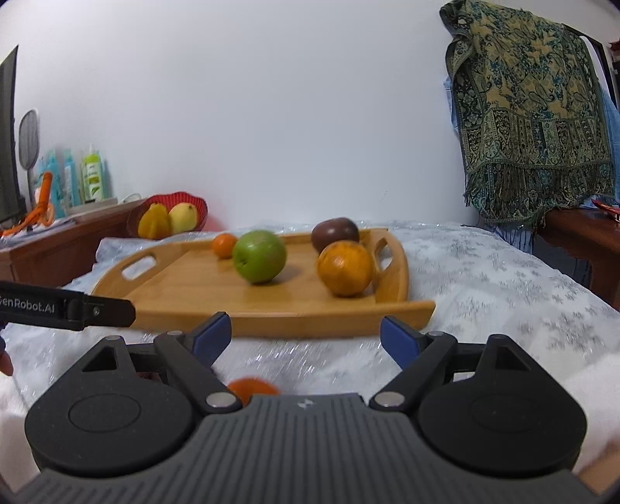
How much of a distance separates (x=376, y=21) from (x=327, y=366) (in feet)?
2.789

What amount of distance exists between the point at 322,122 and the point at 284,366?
667mm

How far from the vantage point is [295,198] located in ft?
2.561

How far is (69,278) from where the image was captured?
0.464 m

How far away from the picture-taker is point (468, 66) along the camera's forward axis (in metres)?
0.572

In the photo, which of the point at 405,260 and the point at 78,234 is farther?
the point at 78,234

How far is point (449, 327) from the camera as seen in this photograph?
0.215 meters

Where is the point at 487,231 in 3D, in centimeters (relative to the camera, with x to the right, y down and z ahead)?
(37.3, -3.4, 51.6)

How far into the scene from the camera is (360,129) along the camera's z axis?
710mm

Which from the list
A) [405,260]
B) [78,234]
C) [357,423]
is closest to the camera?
[357,423]

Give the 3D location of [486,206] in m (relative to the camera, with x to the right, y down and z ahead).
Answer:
(0.402, -0.092, 0.554)

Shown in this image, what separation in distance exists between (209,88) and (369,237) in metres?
0.656

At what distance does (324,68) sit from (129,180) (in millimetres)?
711

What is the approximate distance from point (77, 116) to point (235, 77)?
69.8 centimetres

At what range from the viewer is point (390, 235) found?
0.348m

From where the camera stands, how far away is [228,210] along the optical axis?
0.811 meters

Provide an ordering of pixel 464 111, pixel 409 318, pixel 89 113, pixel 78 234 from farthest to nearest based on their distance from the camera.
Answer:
pixel 89 113 → pixel 464 111 → pixel 78 234 → pixel 409 318

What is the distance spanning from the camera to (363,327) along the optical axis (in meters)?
0.214

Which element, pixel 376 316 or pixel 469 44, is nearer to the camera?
pixel 376 316

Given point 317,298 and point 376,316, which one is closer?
point 376,316

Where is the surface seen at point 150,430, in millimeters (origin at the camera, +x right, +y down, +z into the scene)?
(-31, 36, 42)

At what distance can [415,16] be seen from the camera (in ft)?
1.930

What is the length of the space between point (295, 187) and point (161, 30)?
730 mm
